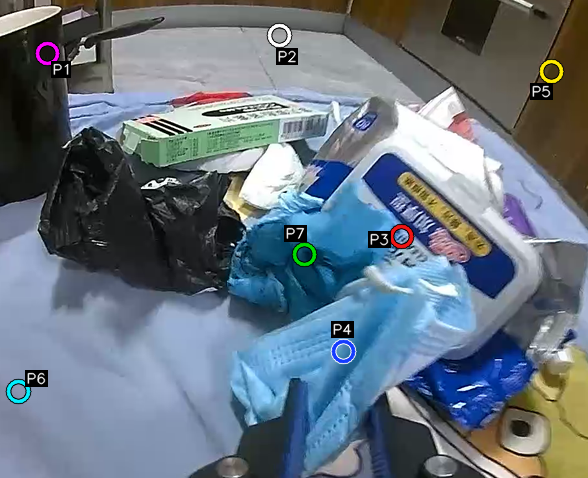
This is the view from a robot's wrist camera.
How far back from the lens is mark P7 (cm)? Around 14.7 cm
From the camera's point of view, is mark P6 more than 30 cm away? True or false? False
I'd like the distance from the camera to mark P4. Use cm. Around 11.0 cm
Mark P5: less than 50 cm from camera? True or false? False
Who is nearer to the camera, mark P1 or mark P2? Mark P1
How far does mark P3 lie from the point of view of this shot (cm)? Around 16.3 cm
